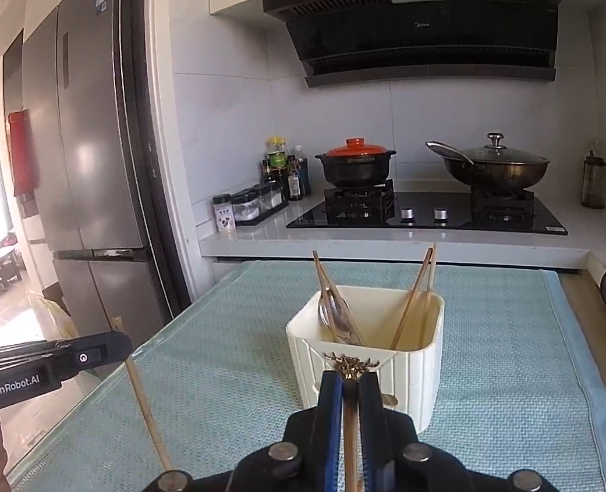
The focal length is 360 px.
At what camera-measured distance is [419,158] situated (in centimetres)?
124.3

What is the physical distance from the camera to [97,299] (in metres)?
1.314

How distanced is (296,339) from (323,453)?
0.297m

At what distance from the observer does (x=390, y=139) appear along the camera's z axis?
4.142 feet

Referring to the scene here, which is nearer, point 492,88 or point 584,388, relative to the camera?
point 584,388

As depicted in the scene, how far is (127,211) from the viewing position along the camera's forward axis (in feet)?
3.392

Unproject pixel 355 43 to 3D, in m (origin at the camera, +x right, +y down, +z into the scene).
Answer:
(0.153, -0.680, 1.044)

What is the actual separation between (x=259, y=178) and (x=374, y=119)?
18.91 inches

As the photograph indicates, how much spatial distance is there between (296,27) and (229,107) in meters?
0.353

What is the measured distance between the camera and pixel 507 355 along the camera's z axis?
1.447 ft

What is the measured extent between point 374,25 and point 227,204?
729 millimetres

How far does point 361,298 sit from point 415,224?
1.551 feet

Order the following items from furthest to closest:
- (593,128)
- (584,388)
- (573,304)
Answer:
(593,128) > (573,304) > (584,388)

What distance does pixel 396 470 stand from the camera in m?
0.063

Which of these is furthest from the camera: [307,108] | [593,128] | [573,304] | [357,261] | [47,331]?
[47,331]

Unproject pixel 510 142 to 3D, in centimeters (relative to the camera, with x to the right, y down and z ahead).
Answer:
(71.8, -39.1, 107.7)

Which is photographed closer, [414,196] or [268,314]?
[268,314]

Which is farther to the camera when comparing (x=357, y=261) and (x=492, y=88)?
(x=492, y=88)

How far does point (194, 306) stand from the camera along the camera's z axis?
0.748 meters

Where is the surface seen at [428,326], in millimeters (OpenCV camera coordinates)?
(142, 91, 383)

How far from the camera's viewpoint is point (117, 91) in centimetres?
90.1

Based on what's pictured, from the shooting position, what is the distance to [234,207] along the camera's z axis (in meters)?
1.069

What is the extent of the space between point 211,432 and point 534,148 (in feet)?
4.190
